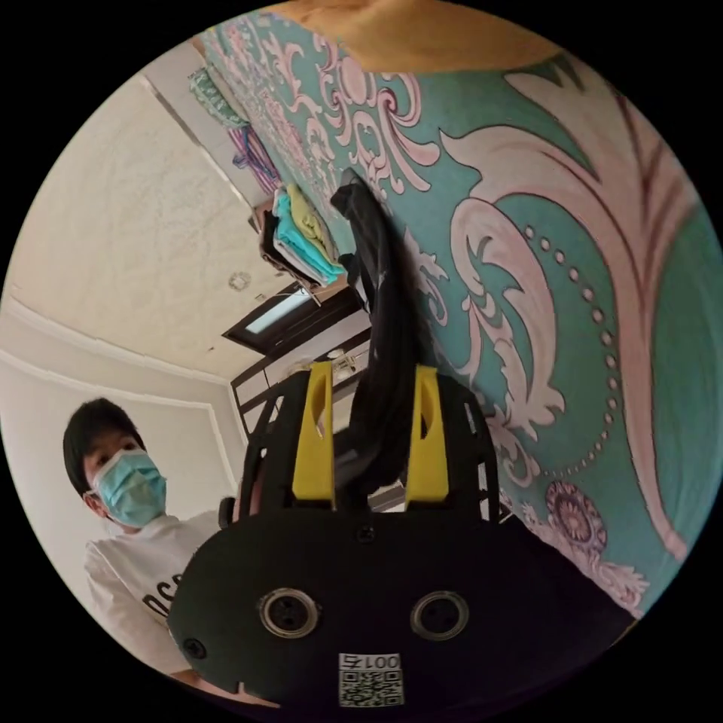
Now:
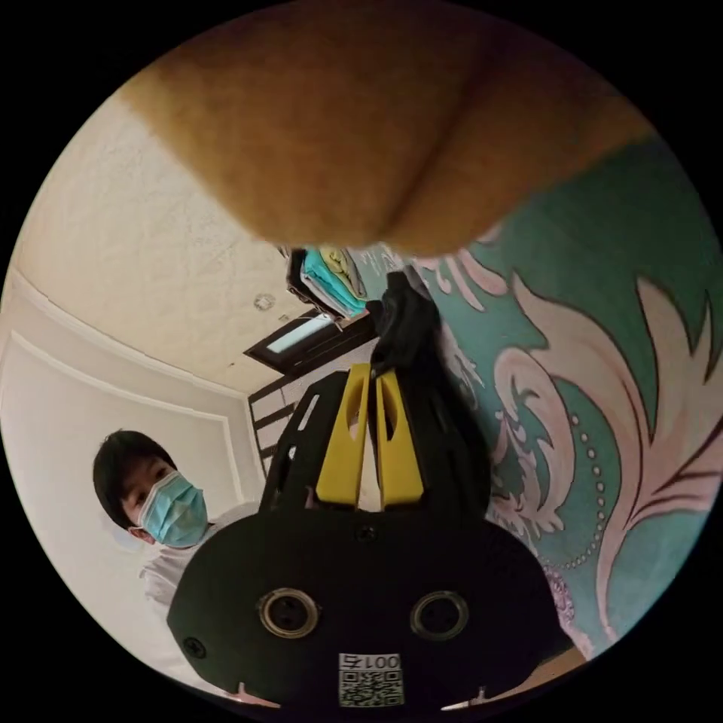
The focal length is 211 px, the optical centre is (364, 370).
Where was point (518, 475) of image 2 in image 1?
[498, 370]
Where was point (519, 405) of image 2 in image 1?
[479, 268]
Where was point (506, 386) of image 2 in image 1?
[464, 256]
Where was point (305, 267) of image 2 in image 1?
[278, 234]
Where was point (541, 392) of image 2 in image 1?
[492, 230]
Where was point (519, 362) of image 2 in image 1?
[467, 215]
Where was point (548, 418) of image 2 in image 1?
[507, 256]
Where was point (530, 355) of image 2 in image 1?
[473, 198]
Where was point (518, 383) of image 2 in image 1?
[472, 241]
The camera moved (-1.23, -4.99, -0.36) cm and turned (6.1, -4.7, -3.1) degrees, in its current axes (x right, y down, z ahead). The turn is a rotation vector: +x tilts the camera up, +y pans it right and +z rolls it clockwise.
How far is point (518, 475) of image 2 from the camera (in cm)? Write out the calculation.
In image 1: (498, 370)
Lens distortion: too large to triangulate
Estimated depth ≈ 9.9 cm
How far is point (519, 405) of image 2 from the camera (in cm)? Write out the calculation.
In image 1: (479, 268)
Lens distortion: too large to triangulate
Estimated depth ≈ 8.2 cm
